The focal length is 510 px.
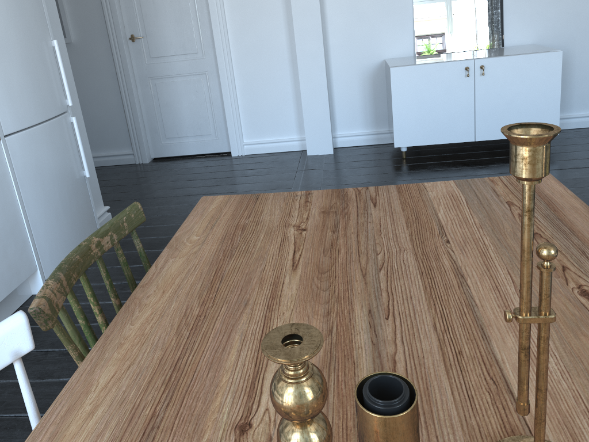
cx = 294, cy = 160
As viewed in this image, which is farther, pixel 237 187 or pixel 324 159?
pixel 324 159

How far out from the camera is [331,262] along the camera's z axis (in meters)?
1.09

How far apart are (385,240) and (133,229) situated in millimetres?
603

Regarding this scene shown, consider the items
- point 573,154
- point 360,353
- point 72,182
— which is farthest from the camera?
point 573,154

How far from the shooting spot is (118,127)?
466 cm

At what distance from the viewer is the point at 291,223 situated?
1308mm

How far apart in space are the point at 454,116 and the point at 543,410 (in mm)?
3434

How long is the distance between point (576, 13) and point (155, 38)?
3.48 m

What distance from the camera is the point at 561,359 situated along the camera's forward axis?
0.74 m

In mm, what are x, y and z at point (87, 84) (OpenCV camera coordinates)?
(-1862, -686, 4560)

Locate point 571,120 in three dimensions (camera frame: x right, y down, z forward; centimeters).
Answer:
(232, -34, 424)

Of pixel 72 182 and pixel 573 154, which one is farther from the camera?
pixel 573 154

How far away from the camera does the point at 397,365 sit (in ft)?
2.51

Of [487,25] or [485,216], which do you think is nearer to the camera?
[485,216]

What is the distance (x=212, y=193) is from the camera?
3719 mm

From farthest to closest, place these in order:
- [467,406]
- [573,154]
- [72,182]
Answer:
[573,154] → [72,182] → [467,406]

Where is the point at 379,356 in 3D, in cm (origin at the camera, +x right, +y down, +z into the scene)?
(13, 31, 79)

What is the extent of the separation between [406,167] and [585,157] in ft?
4.05

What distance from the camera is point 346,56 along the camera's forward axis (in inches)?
168

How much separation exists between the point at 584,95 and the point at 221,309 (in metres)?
4.18

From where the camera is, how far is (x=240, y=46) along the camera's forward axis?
14.2 ft

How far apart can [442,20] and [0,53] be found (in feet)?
10.4

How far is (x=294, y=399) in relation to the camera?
1.48 ft
